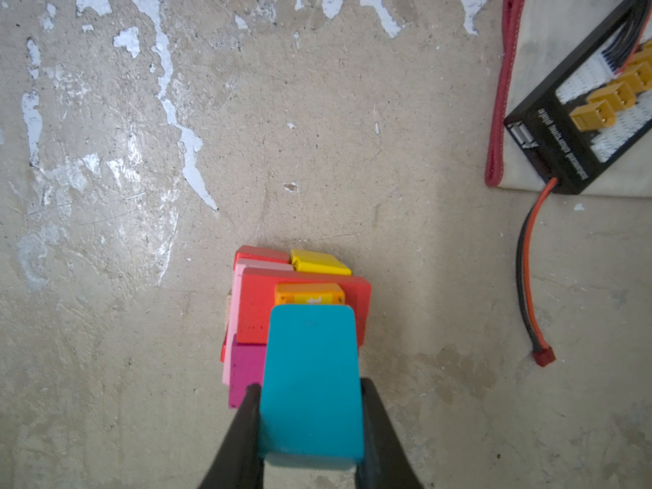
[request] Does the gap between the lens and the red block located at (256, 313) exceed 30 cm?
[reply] no
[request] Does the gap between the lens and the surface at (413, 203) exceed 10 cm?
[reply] yes
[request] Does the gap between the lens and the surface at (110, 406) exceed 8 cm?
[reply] yes
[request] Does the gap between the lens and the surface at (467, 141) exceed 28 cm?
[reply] no
